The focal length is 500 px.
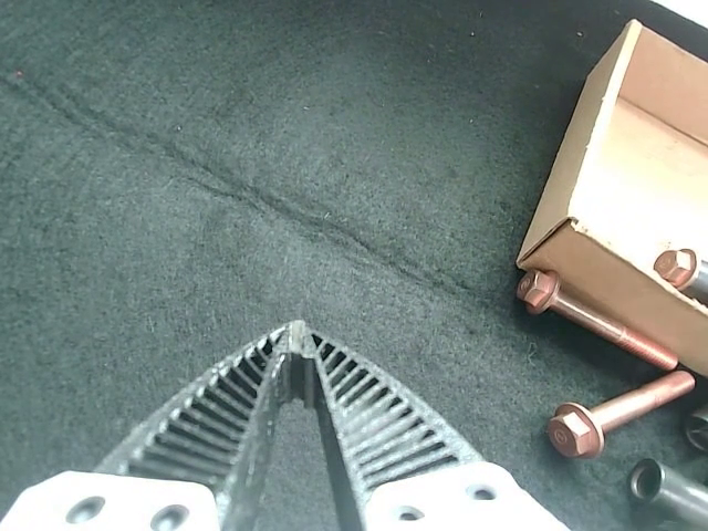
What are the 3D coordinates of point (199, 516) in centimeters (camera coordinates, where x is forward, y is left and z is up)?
(7.0, 2.0, -3.6)

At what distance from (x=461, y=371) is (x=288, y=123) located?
0.142 metres

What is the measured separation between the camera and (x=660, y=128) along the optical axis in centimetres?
31.9

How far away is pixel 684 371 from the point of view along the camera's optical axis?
23.3 cm

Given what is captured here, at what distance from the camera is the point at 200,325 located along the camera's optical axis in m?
0.194

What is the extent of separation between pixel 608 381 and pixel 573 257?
0.196 ft

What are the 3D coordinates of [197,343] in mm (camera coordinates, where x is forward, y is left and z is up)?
(191, 55, -32)

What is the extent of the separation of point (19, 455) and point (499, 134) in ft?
0.858

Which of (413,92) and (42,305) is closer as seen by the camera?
(42,305)

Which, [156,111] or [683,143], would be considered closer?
[156,111]

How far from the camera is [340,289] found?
0.214 m

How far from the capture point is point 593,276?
0.724 ft

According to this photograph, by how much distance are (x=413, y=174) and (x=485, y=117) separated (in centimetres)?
6.6

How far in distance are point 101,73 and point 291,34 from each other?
101 millimetres

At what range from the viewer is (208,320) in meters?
0.196

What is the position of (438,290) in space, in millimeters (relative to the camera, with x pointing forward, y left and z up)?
(227, -43, -15)

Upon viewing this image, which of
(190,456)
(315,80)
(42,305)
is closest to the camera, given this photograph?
(190,456)

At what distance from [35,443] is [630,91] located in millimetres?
361

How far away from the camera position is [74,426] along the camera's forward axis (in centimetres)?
16.8

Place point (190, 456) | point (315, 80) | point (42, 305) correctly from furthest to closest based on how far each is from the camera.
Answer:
1. point (315, 80)
2. point (42, 305)
3. point (190, 456)

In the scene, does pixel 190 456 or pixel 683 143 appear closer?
pixel 190 456

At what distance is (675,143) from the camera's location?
0.316 meters

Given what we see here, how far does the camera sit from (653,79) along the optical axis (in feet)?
1.017
